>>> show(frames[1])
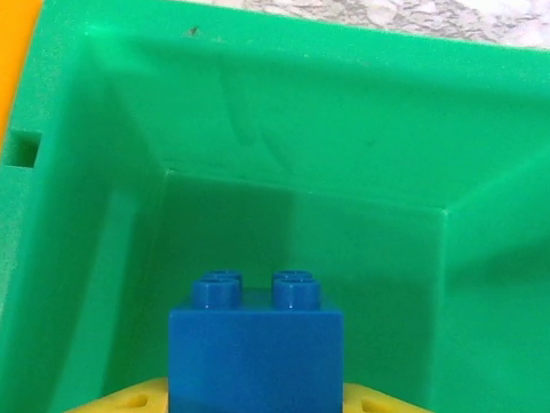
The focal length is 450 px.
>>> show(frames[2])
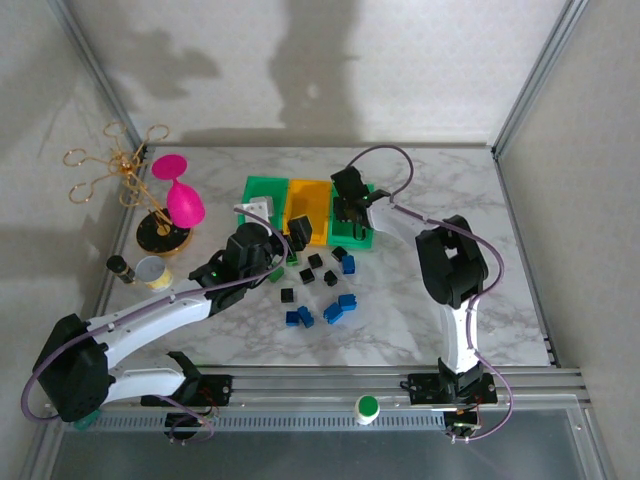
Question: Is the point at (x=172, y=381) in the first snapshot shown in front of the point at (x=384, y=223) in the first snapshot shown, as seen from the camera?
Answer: yes

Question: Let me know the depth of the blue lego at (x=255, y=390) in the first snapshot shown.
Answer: 0.077 m

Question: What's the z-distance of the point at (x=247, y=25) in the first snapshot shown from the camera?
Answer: 0.088 m

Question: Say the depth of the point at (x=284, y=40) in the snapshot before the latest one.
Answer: 0.088 m

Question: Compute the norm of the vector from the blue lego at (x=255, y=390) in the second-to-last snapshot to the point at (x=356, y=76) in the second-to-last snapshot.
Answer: 0.062 m

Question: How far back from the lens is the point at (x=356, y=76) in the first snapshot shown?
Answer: 0.090 m

